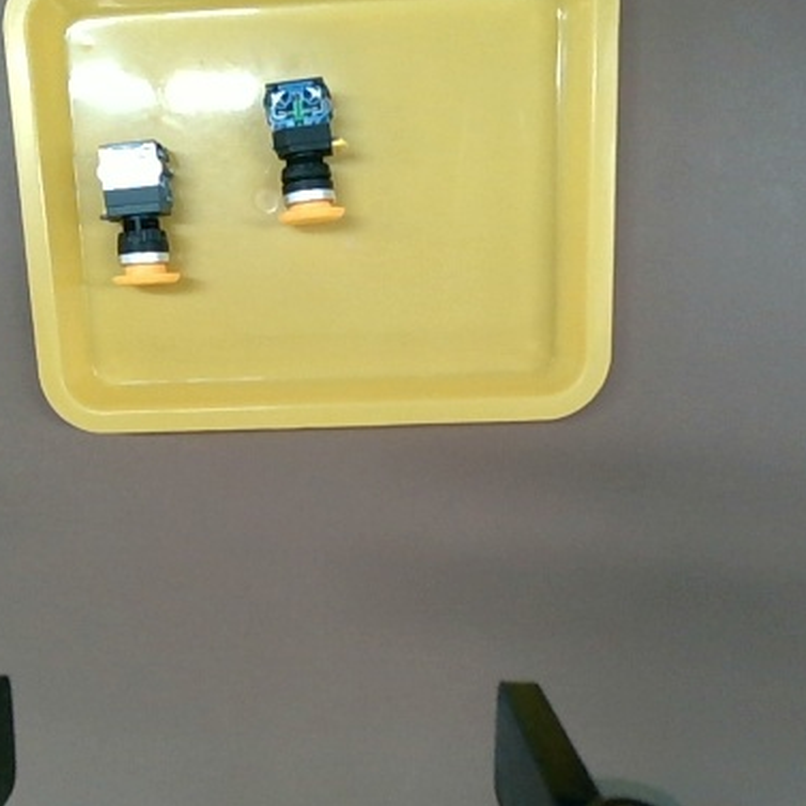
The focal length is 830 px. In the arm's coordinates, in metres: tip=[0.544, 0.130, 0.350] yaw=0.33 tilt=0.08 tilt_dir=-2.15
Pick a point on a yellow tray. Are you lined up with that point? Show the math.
Yellow tray: at (456, 298)
Spot straight below the gripper: (328, 406)
Offset right in the image ≈ 0.078 m
Offset up in the image ≈ 0.062 m
Image right, in the arm's axes = (cos(yaw), sin(yaw)) = (cos(0.33), sin(0.33)) = (0.946, 0.324)
Image up, in the arm's axes = (-sin(yaw), cos(yaw)) = (-0.324, 0.946)
Move = offset right * image right + offset up * image up = 0.078 * (0.946, 0.324) + 0.062 * (-0.324, 0.946) = (0.054, 0.084) m
New position = tip + move = (0.544, 0.130) + (0.054, 0.084) = (0.598, 0.214) m
Distance to move = sqrt(0.054^2 + 0.084^2) = 0.100 m
Lined up (within 0.02 m)? 0.100 >= 0.02, so no
